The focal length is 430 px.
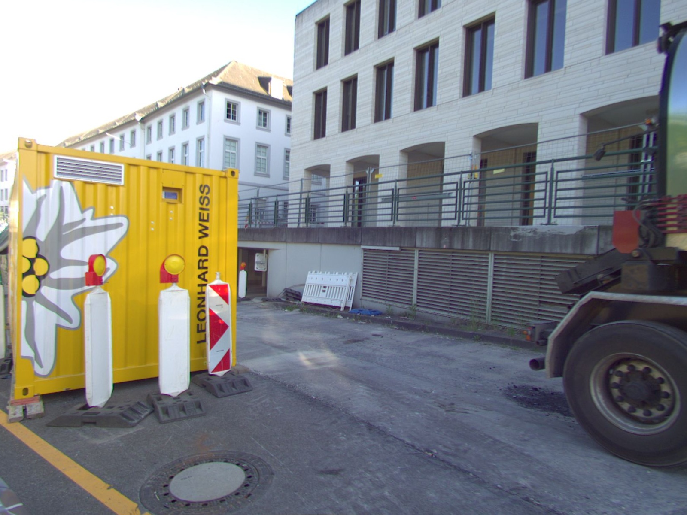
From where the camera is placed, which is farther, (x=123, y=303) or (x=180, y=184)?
(x=180, y=184)

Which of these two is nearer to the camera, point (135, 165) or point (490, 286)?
point (135, 165)

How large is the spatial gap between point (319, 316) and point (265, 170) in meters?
27.4

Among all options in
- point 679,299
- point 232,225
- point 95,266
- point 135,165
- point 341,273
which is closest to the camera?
point 679,299

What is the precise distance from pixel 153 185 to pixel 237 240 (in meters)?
1.22

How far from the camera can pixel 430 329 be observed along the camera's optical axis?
9.40 meters

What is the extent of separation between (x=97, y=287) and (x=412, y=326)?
719 cm

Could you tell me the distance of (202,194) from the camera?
5297 millimetres

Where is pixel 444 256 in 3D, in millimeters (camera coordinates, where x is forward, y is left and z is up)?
(10007, -2314, 25)

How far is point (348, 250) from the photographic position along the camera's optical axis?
497 inches

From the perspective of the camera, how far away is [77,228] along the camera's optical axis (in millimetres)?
4412

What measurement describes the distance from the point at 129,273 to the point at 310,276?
9.09m

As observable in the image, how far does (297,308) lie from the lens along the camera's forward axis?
1334 centimetres

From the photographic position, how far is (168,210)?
511 centimetres

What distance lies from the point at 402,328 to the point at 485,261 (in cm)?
234

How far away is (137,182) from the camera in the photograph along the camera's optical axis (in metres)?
4.80

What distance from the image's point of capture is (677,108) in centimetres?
400

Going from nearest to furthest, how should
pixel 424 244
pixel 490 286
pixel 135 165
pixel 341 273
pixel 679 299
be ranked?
pixel 679 299, pixel 135 165, pixel 490 286, pixel 424 244, pixel 341 273

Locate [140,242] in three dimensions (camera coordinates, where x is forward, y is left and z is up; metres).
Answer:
(4.81, 2.34, 0.17)

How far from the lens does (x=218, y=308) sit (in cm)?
486

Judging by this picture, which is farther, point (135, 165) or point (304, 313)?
point (304, 313)

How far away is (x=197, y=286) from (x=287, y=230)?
32.1 feet

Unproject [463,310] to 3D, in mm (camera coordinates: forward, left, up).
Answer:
(9573, -2633, -1128)
